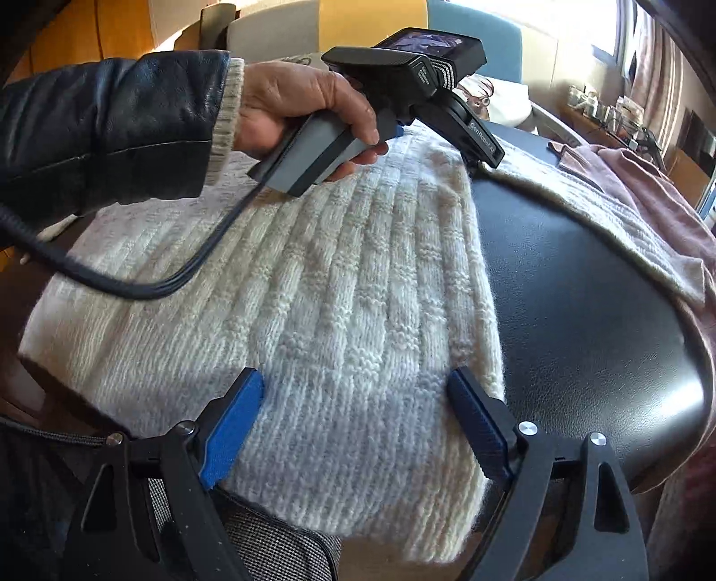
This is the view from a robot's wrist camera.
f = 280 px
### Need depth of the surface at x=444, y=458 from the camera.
~8.8cm

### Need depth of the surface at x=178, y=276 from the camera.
~13.3cm

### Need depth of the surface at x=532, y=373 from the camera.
~11.0cm

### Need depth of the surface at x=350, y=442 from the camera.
~9.4cm

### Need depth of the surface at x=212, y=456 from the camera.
~6.2cm

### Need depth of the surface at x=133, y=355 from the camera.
~11.1cm

